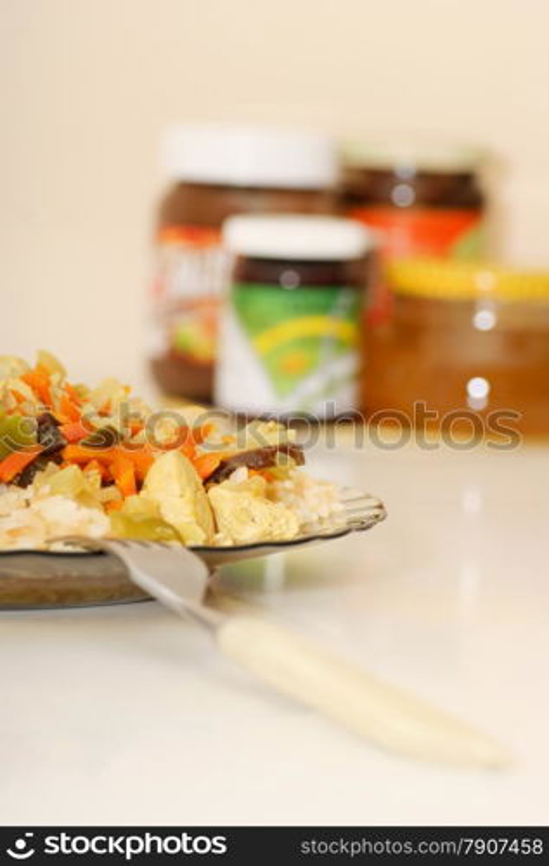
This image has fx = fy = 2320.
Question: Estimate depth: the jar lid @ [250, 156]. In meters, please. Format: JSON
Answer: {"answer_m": 1.034}

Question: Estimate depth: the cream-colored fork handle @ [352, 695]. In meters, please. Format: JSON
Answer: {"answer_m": 0.607}

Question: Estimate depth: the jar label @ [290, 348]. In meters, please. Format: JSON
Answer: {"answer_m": 0.982}

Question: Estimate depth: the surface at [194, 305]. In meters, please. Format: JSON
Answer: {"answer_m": 1.037}

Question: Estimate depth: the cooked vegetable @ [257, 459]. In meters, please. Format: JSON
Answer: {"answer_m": 0.733}

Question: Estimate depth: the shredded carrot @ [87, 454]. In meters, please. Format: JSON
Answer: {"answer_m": 0.712}

